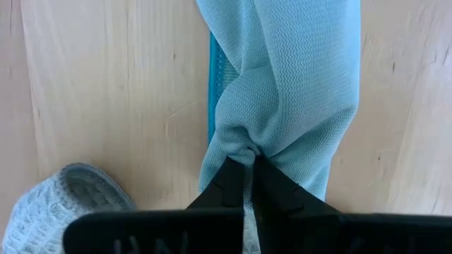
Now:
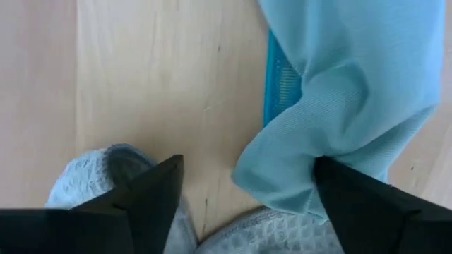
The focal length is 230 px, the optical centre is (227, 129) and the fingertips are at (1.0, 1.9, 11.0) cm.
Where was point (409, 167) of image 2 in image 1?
[376, 157]
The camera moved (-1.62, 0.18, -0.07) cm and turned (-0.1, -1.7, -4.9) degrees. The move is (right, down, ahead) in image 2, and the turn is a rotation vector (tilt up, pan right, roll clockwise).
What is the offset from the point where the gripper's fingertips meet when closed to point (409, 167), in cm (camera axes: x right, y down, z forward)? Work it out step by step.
In image 1: (376, 157)
Lens distortion: small
Without the rotation = (376, 157) rotated by (0.1, 1.7, 4.9) degrees = (383, 170)
Disparity in x = 383 - 409 = -26 px
Pixels from centre = 383 - 227 = 156 px
Depth = (focal length * move right - pixels from centre * move ahead) / disparity = (230 * (-1.62) - 156 * (-0.07)) / (-26) = (-372.6 - (-10.92)) / (-26) = -361.68 / (-26) = 13.9 cm
Right of the camera = (x - centre x) * depth / focal length = (409 - 227) * 13.9 / 230 = 11.0 cm
Down from the camera = (y - centre y) * depth / focal length = (167 - 129) * 13.9 / 230 = 2.3 cm
Offset = (right, down, depth) - fingertips = (11.0, 2.3, 13.9) - (1.0, 1.9, 11.0) = (10.0, 0.4, 2.9) cm
Is that point where the fingertips would close? no
